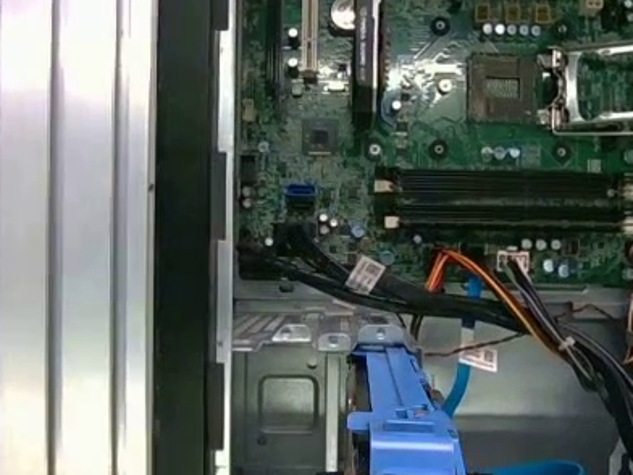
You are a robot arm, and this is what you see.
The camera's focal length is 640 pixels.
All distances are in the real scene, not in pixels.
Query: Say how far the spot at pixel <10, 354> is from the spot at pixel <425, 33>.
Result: Just about 32.4 cm.
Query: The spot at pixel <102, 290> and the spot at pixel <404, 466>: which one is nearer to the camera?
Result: The closer one is the spot at pixel <404, 466>.
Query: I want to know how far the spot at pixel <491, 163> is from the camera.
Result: Roughly 38.5 cm from the viewpoint.
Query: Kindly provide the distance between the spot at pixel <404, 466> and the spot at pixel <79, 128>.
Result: Close to 35.3 cm.
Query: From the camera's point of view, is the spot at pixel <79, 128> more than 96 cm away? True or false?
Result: false
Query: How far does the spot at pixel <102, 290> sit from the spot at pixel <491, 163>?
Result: Around 25.3 cm, point to point.
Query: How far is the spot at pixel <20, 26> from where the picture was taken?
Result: 41.6 cm.
